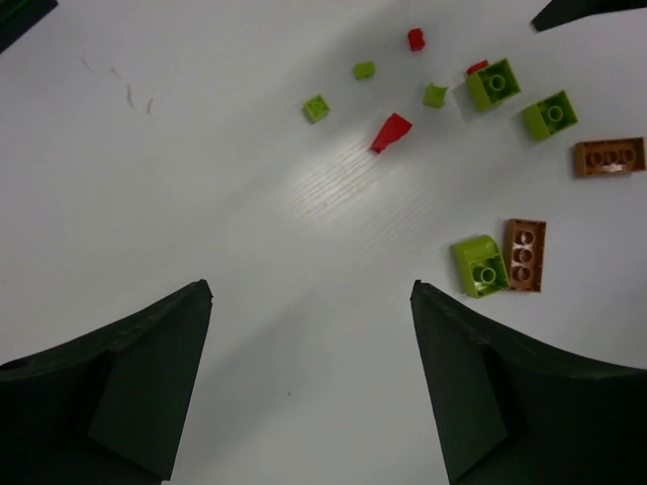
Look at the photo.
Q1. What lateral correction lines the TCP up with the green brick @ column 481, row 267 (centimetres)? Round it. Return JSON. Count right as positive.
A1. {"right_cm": 14}

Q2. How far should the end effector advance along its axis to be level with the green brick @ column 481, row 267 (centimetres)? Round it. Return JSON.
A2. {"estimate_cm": 12}

